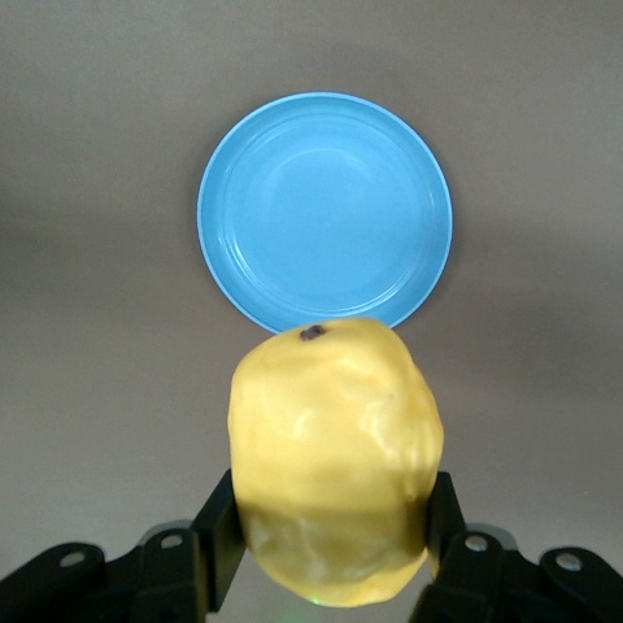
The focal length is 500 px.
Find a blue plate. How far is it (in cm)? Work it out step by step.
Pixel: (326, 204)
Edge pixels: (197, 217), (449, 203)
Size in the image = √((449 − 197)² + (217 − 203)²) = 252 px
Physical size ≈ 19.7 cm
Distance = focal length × physical size ÷ size in the image = 500 × 19.7 ÷ 252 = 39.1 cm
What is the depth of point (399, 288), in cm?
42.4
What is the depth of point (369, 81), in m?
0.377
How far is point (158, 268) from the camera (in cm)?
42.6
